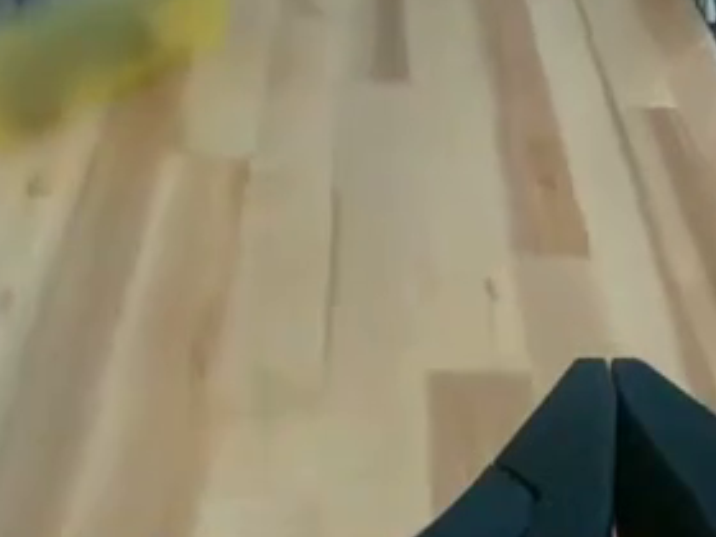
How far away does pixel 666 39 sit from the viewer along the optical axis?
58.2 centimetres

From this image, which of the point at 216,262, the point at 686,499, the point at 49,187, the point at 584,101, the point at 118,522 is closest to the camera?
the point at 686,499

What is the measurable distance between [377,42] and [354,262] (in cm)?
20.7

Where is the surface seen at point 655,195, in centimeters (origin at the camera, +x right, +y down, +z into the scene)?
(17.3, -4.3, 46.0)

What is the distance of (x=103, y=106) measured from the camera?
507 mm

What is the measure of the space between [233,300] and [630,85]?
0.307 metres

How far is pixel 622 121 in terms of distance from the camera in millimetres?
510

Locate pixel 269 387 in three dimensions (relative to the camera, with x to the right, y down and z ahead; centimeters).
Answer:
(-3.5, 5.1, 37.1)

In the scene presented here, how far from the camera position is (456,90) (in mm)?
528

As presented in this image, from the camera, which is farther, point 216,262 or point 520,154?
point 520,154

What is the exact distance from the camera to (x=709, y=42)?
1.915 ft

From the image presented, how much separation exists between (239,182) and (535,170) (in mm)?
164

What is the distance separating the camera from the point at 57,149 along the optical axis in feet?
1.575

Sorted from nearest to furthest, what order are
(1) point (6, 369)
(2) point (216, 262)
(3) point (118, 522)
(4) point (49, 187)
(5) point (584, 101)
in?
(3) point (118, 522), (1) point (6, 369), (2) point (216, 262), (4) point (49, 187), (5) point (584, 101)

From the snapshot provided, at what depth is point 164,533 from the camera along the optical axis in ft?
1.076

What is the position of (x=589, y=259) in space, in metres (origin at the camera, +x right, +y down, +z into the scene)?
(0.122, -0.005, 0.423)

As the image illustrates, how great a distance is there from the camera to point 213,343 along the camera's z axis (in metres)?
0.388

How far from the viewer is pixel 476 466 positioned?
0.342m

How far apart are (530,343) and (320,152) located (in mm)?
172

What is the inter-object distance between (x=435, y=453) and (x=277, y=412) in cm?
6.9

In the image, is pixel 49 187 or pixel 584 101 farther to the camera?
pixel 584 101

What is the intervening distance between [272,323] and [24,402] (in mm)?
102

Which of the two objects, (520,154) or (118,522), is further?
(520,154)
